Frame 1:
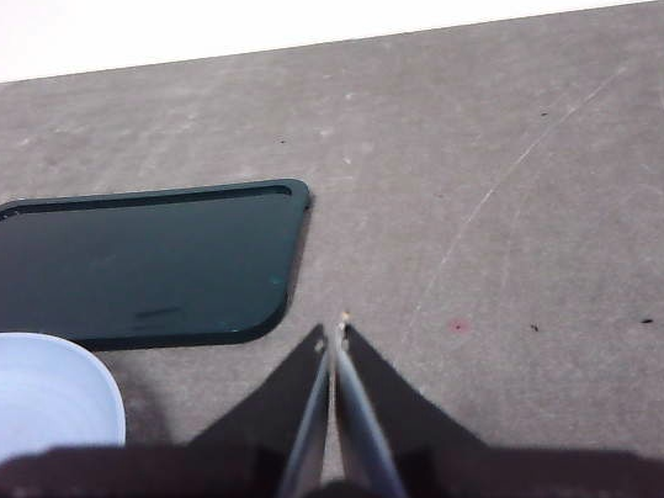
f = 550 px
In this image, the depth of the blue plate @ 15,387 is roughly two hundred ninety-six millimetres.
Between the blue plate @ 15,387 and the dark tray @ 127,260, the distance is one hundred three millimetres.
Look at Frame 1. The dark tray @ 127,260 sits three hundred sixty-nine millimetres from the camera.
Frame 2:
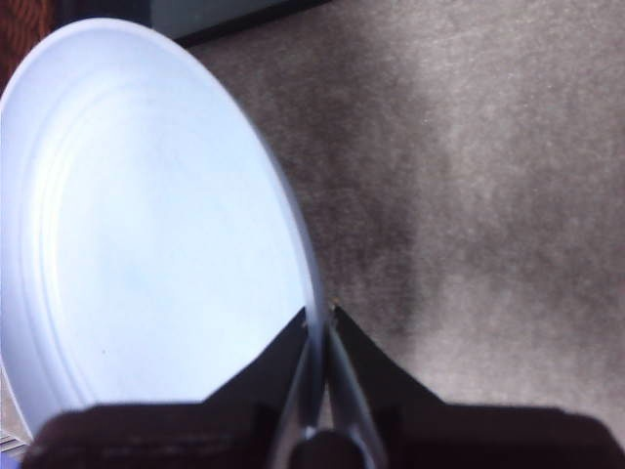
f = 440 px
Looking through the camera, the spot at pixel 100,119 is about one hundred eighty-three millimetres away.
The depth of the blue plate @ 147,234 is one hundred eighty-seven millimetres.
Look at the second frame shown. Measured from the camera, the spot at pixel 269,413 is sixty-nine millimetres away.
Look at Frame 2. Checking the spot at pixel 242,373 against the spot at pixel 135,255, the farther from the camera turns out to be the spot at pixel 135,255.
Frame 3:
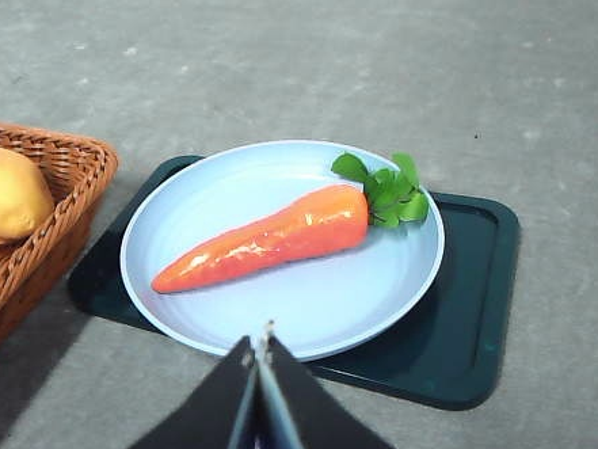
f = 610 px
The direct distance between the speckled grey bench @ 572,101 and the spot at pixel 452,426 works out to three hundred twenty-five millimetres.
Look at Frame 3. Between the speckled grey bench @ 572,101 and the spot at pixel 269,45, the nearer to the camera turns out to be the speckled grey bench @ 572,101.
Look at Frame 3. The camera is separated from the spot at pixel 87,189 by three hundred sixty-eight millimetres.
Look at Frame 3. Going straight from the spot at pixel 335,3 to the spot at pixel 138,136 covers three hundred seven millimetres.
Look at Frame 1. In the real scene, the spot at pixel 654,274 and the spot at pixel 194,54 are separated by six hundred fifty millimetres, point to point.
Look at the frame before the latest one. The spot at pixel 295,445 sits eighty-four millimetres from the camera.
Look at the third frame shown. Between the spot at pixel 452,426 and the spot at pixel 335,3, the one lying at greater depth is the spot at pixel 335,3.
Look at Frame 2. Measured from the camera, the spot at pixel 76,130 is one hundred ninety millimetres away.
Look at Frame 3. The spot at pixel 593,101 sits five hundred seventeen millimetres from the camera.
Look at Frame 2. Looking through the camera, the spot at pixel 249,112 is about two hundred eleven millimetres away.
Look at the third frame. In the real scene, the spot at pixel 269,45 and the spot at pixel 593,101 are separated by three hundred nine millimetres, point to point.
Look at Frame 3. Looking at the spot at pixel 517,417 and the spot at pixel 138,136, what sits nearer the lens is the spot at pixel 517,417.
